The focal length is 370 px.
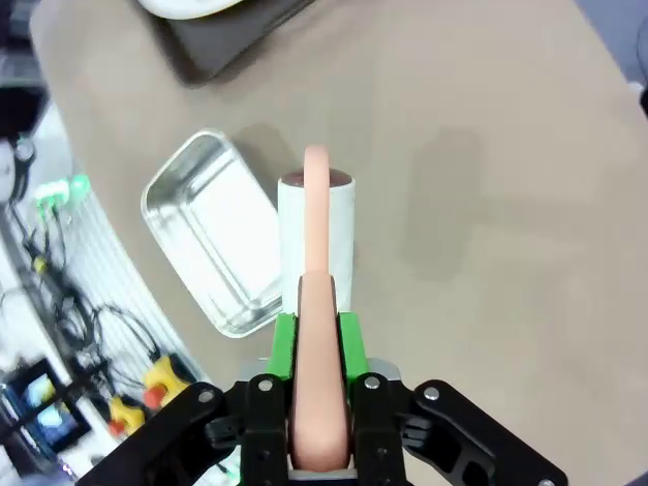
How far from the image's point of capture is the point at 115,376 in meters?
0.751

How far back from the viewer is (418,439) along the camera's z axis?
0.097m

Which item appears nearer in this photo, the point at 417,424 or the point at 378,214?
the point at 417,424

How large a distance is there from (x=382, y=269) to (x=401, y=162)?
10.4 centimetres

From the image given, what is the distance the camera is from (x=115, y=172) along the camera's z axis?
43.9 cm

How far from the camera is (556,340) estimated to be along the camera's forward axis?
1.055 feet

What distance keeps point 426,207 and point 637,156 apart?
0.737 feet

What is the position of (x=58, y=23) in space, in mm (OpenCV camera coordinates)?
(-439, -364, 426)

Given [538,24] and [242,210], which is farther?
[242,210]

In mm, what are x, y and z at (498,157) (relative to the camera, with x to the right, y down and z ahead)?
(157, -77, 307)

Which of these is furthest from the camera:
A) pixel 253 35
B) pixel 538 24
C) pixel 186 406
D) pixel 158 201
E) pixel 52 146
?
pixel 52 146

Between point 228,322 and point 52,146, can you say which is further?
point 52,146

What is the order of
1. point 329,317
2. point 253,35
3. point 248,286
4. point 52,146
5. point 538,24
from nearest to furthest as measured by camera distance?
point 329,317 < point 538,24 < point 253,35 < point 248,286 < point 52,146

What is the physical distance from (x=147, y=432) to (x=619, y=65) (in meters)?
0.429

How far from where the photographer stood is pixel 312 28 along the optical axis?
12.91 inches

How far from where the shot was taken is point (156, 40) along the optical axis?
0.350 m

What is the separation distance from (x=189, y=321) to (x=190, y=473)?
0.388 m

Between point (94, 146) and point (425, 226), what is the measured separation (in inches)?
17.50

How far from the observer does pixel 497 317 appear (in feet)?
1.104

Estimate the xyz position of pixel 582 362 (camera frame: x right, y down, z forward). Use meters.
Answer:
(0.274, 0.126, 0.316)

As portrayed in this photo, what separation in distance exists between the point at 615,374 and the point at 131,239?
614 millimetres

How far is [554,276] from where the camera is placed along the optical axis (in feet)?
1.022

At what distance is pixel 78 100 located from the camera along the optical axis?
1.437ft
